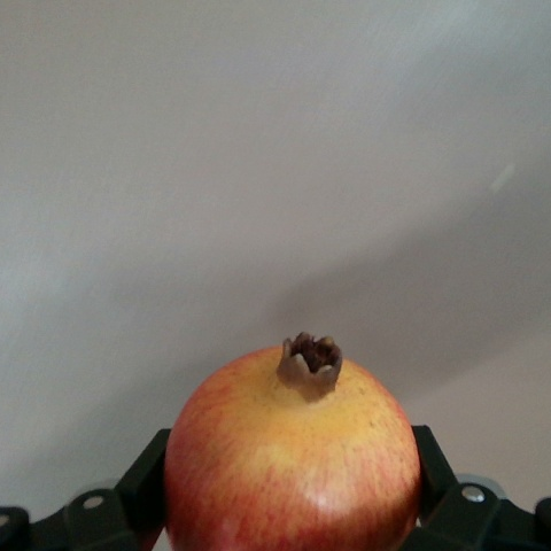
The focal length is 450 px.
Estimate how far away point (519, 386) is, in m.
0.235
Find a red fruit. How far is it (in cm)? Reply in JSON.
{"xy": [292, 454], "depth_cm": 10.4}
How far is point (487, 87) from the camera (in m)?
0.201
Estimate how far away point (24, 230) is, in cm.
20.0
